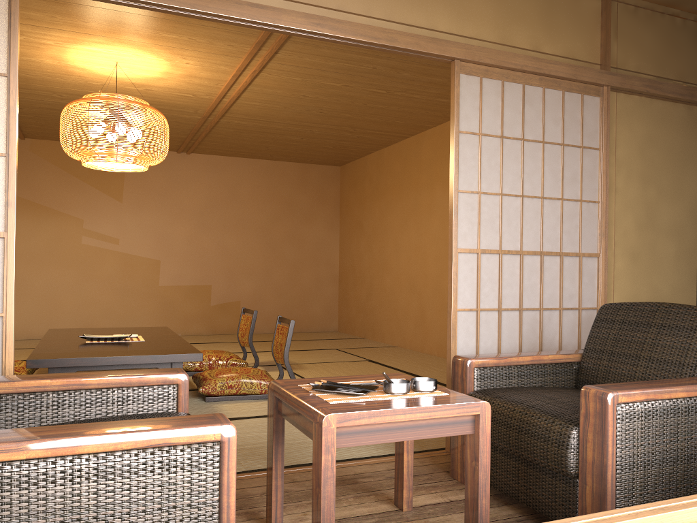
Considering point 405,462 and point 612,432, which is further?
point 405,462

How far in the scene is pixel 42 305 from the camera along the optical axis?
7.57m

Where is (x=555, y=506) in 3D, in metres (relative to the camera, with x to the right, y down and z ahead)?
(0.70, 0.78, 2.03)

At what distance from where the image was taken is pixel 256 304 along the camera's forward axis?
8.65 meters

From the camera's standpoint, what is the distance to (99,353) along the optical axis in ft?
12.4

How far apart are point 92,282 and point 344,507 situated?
21.3ft

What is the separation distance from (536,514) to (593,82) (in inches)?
90.5

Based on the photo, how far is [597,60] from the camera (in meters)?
3.40

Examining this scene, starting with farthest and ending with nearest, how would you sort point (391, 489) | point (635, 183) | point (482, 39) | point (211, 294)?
point (211, 294), point (635, 183), point (482, 39), point (391, 489)

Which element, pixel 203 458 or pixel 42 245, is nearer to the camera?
pixel 203 458

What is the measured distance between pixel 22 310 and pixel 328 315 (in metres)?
4.07

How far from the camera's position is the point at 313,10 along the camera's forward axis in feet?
8.98

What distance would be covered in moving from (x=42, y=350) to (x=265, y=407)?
4.82 ft

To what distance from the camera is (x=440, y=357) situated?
6393 millimetres

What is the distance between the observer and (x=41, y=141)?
7559 millimetres

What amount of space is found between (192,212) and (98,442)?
7304mm

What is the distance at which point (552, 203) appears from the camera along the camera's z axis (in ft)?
14.6

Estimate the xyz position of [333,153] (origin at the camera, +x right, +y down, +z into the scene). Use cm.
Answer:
(-20, -162, 816)

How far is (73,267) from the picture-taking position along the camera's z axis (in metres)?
7.71

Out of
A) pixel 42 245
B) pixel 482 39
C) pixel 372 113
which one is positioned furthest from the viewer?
pixel 42 245

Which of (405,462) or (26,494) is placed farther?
(405,462)

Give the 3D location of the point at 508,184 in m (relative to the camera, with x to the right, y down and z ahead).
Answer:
(1.13, -0.63, 4.28)

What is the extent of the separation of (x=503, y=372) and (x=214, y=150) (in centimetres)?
633
